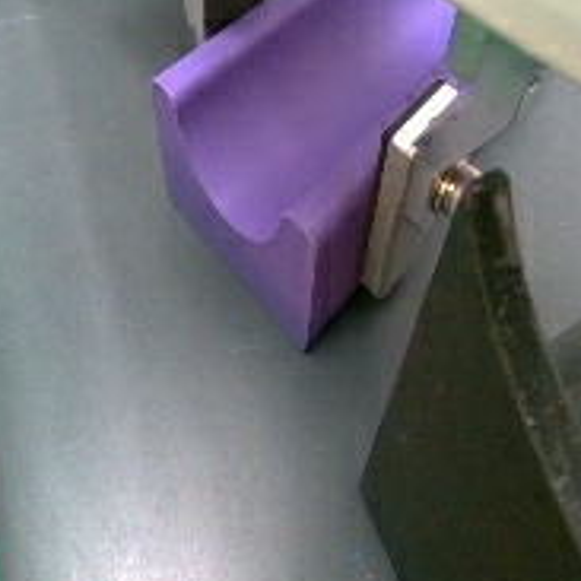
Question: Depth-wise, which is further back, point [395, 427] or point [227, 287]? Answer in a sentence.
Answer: Point [227, 287] is more distant.

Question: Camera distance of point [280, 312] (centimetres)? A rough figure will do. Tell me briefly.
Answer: Looks like 13cm.

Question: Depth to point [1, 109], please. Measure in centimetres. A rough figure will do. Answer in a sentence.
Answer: That's 17cm.

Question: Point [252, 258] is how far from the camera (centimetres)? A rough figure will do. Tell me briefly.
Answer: Roughly 14cm from the viewpoint.

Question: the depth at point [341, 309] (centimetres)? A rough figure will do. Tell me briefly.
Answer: Roughly 14cm.

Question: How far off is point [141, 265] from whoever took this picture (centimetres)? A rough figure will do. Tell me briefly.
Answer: Roughly 14cm from the viewpoint.

